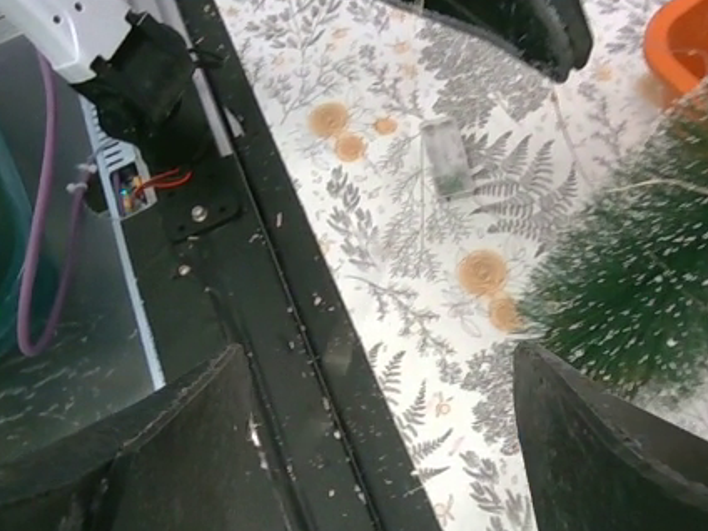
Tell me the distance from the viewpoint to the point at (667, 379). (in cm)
approximately 32.5 cm
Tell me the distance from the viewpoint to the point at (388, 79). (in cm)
approximately 63.5 cm
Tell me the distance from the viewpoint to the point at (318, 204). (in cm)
approximately 59.2 cm
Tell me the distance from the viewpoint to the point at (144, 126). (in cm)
approximately 53.6 cm
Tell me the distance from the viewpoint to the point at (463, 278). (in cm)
approximately 53.5 cm
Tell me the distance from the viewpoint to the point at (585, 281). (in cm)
approximately 31.7 cm
